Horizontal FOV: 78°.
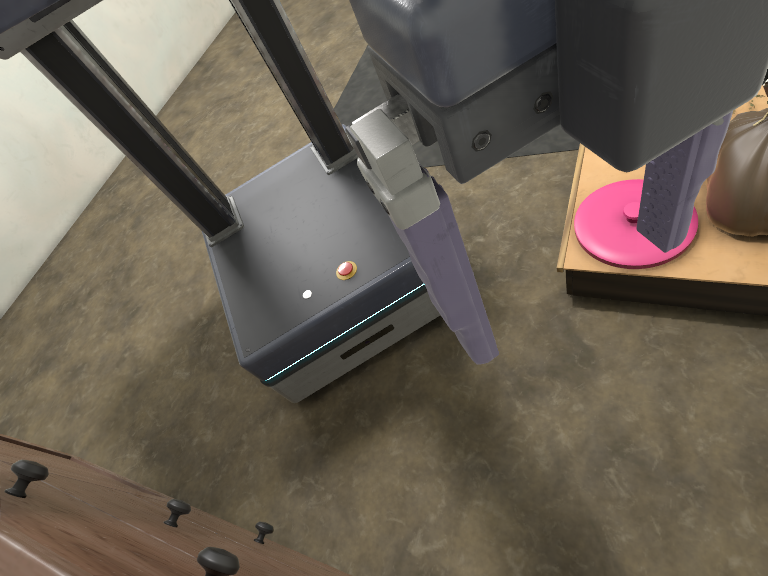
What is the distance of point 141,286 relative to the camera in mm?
1634

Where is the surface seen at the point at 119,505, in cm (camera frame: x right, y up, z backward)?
(-37.0, -30.4, -66.2)

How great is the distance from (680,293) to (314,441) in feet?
2.79

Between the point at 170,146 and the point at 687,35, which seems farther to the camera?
the point at 170,146

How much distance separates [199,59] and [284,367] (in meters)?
2.16

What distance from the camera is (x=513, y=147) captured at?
104mm

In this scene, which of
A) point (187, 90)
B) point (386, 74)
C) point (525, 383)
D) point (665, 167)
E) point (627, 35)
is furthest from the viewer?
point (187, 90)

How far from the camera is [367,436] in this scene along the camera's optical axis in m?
1.07

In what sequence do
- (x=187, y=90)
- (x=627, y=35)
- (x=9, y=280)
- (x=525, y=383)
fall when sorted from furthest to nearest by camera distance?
(x=187, y=90)
(x=9, y=280)
(x=525, y=383)
(x=627, y=35)

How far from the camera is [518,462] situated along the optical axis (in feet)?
3.08

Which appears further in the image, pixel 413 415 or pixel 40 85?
pixel 40 85

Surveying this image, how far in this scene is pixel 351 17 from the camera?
2.18 m

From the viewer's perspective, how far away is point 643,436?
0.89 meters

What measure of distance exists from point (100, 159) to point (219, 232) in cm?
130.2

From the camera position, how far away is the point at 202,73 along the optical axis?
239.2 cm

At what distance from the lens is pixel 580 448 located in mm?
914

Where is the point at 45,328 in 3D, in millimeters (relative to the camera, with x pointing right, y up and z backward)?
(-1208, -145, -1689)

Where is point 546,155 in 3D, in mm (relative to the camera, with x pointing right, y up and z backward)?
(460, 375, -1341)

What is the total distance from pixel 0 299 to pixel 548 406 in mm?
1997

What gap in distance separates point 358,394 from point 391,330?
0.594 feet

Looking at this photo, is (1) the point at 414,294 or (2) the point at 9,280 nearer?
(1) the point at 414,294

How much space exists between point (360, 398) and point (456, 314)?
1002 mm

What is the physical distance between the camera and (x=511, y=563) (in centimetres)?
85.2
